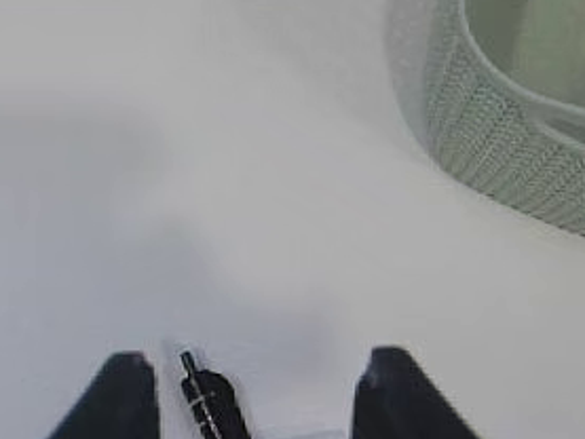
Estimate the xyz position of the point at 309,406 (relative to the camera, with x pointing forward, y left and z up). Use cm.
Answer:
(37.3, -0.6, -6.6)

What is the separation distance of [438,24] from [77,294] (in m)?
0.17

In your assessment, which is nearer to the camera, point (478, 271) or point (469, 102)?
point (469, 102)

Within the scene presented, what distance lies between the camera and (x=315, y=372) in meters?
0.38

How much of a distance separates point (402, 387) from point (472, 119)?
0.27 m

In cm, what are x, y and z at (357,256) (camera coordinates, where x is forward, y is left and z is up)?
(39.9, -2.5, -1.4)

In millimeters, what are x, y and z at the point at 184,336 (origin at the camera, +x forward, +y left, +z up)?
(375, 39, -42)

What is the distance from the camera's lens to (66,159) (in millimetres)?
394

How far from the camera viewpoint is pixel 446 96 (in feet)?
1.23

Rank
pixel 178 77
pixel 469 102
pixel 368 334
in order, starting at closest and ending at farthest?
pixel 469 102 → pixel 368 334 → pixel 178 77

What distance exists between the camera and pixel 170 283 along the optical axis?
38.1 centimetres

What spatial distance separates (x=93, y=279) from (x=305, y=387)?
0.09m

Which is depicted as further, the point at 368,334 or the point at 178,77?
the point at 178,77

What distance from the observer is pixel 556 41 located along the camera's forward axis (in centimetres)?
45.3

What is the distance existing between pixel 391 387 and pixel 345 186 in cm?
30.5

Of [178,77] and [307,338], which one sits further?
[178,77]

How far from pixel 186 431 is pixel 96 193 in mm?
96

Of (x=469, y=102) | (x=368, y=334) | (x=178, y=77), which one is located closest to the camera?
(x=469, y=102)

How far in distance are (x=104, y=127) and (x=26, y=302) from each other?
7.6cm

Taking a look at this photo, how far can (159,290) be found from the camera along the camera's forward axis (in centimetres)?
38.0

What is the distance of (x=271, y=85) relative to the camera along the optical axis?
1.387 feet

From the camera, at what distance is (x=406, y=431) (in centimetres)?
9.7

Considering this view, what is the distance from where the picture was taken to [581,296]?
0.41m
